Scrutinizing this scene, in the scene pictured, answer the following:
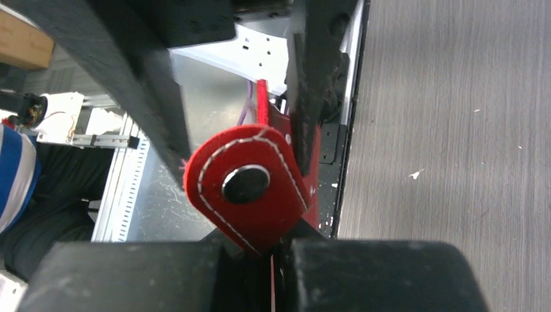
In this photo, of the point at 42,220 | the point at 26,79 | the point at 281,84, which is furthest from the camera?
the point at 26,79

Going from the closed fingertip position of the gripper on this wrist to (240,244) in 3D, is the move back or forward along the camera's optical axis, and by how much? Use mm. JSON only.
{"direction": "back", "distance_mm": 75}

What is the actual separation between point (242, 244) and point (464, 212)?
0.40 meters

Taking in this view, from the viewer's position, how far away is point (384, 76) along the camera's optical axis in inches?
18.05

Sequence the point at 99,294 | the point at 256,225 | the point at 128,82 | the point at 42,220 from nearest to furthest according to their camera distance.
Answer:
1. the point at 99,294
2. the point at 256,225
3. the point at 128,82
4. the point at 42,220

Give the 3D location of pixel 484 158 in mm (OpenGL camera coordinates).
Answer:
(285, 2, -373)

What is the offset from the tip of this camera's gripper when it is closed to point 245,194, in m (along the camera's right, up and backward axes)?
(-0.004, 0.009, 0.079)

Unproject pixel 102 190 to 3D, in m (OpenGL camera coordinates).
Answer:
(-0.582, -0.105, -0.956)

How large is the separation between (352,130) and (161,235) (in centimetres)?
44.5

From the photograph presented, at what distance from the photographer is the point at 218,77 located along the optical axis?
0.62 metres

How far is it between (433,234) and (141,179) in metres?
0.60

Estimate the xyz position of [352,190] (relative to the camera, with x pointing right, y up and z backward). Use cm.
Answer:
(12.7, -4.8, -44.2)

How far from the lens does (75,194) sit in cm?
90.9

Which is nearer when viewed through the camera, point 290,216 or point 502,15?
point 290,216

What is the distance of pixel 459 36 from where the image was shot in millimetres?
420

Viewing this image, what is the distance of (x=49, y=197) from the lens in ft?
2.84

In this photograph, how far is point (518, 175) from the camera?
35.3cm

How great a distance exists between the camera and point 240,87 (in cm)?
58.6

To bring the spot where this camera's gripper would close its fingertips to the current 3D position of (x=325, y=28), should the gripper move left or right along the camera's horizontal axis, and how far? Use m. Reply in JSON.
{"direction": "right", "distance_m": 0.021}

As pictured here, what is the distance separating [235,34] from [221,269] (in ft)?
0.43

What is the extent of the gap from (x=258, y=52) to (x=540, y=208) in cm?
39.3

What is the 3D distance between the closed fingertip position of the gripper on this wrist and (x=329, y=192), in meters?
0.32

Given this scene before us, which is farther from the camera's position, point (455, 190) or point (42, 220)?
point (42, 220)

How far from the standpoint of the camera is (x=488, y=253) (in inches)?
13.79

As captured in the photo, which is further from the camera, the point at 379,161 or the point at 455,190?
the point at 379,161

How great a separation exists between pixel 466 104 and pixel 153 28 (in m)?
0.43

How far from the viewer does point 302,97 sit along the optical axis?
11.5cm
